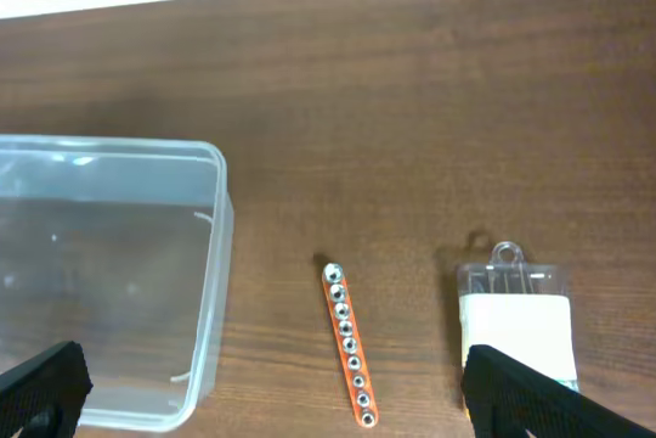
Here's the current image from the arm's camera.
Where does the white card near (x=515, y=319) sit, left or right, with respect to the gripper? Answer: right
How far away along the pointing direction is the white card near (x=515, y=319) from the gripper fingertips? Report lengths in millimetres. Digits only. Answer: 144
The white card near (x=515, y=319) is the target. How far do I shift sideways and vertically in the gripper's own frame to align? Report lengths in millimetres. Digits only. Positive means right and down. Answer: 166, 103
